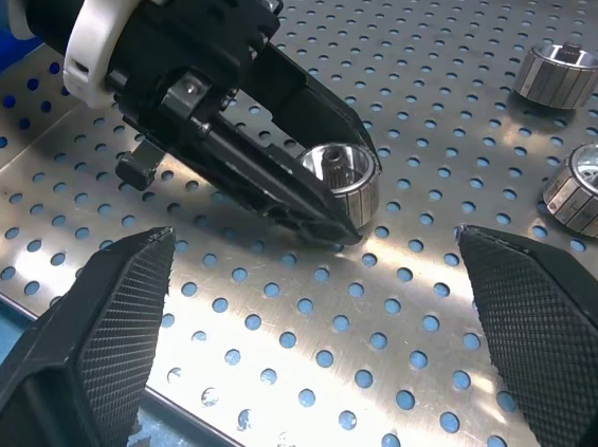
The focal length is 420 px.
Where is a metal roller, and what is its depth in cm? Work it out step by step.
Pixel: (560, 76)
Edges: (544, 104), (574, 44)
Span in the image = √((574 − 544)² + (104 − 44)²) = 67 px
Physical span ≈ 3.4 cm
Depth = focal length × physical span ÷ span in the image = 420 × 3.4 ÷ 67 = 21.3 cm
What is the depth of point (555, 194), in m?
0.184
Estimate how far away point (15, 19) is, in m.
0.142
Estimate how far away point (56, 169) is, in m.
0.215
